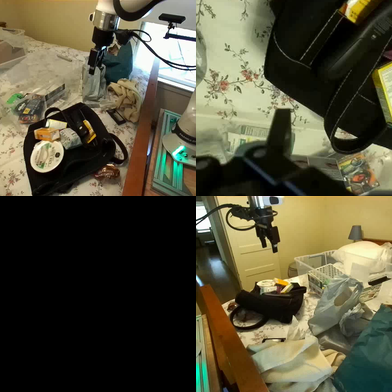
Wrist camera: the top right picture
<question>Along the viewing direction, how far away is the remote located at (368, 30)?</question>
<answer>Close to 41.9 centimeters.</answer>
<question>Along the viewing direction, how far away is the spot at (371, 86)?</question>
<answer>Close to 51.1 centimeters.</answer>
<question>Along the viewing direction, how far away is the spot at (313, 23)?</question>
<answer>Close to 42.4 centimeters.</answer>
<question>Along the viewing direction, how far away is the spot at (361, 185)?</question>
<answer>Close to 70.2 centimeters.</answer>
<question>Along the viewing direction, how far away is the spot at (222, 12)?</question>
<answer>Close to 52.3 centimeters.</answer>
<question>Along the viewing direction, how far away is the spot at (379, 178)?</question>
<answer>Close to 70.8 centimeters.</answer>
